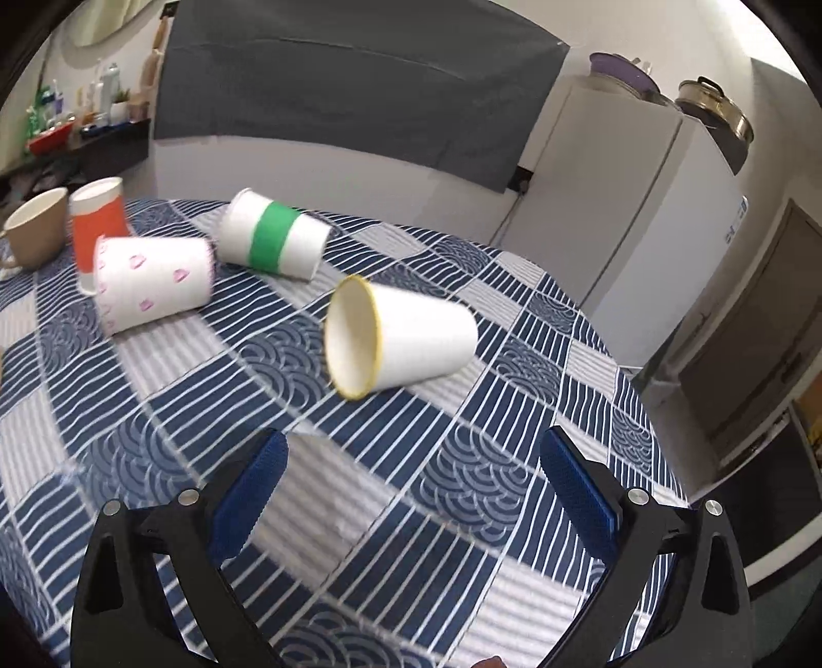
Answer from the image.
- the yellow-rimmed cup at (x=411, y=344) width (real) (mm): 62
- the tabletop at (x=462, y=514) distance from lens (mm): 171
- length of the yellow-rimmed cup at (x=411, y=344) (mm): 104
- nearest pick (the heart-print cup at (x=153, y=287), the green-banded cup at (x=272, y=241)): heart-print cup
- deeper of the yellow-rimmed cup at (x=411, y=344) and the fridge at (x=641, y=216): fridge
